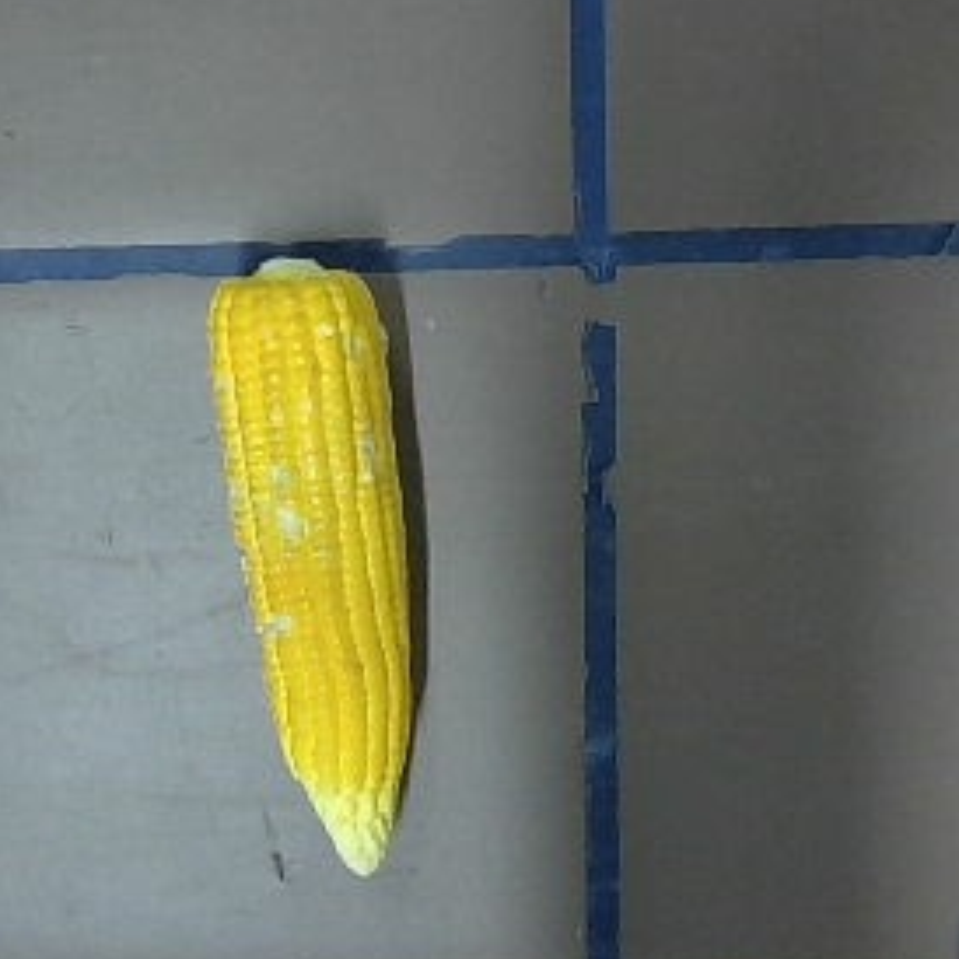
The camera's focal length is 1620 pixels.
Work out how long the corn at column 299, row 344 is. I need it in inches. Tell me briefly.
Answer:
Around 7.1 inches long.
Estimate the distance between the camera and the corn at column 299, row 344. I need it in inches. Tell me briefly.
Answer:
Around 17.6 inches.
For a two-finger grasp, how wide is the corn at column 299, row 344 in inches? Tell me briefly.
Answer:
roughly 1.8 inches
